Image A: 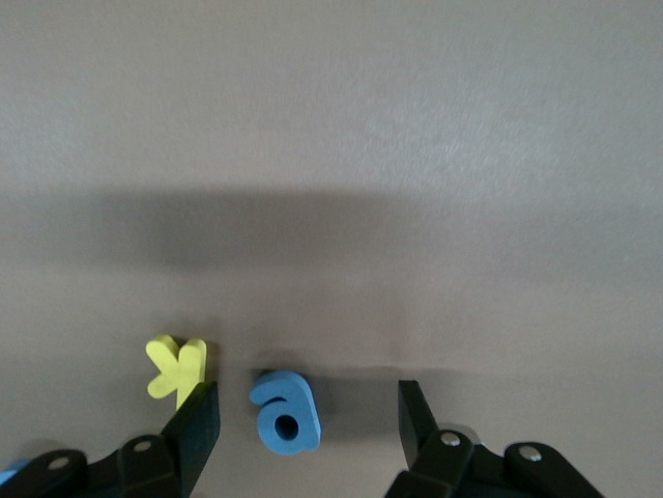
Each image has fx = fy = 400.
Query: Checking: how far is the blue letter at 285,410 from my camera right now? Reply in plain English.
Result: Depth: 6.3 inches.
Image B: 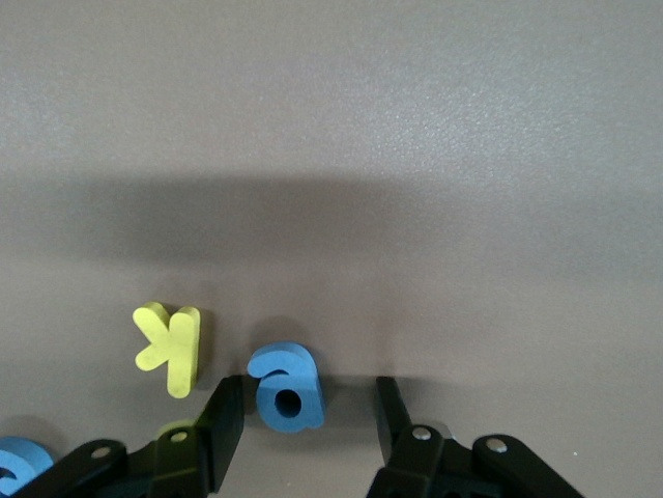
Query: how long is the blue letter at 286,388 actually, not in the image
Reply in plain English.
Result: It comes to about 1.4 inches.
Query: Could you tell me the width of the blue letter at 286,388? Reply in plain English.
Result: Probably around 0.9 inches.
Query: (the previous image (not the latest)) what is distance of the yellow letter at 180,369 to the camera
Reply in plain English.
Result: About 6.2 inches from the camera.
